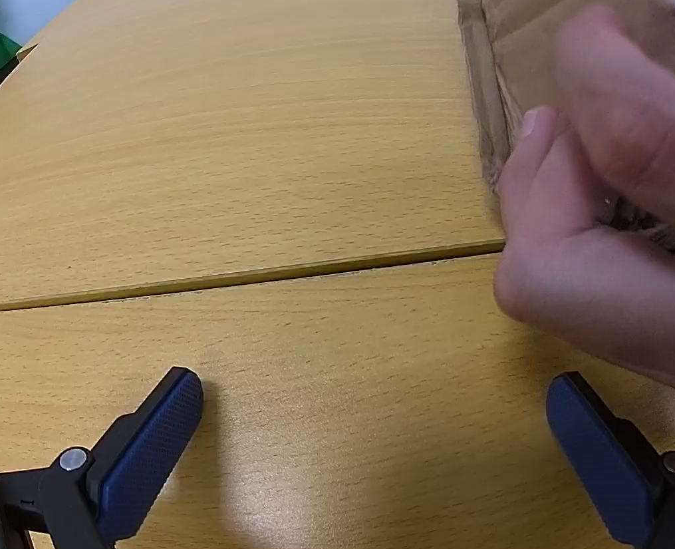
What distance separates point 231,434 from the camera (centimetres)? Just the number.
11.3

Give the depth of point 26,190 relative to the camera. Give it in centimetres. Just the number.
18.6

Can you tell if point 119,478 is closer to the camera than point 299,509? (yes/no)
yes

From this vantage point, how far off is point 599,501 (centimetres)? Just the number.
6.6

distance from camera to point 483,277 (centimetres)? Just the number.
13.2

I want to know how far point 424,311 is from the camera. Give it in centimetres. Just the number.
12.9

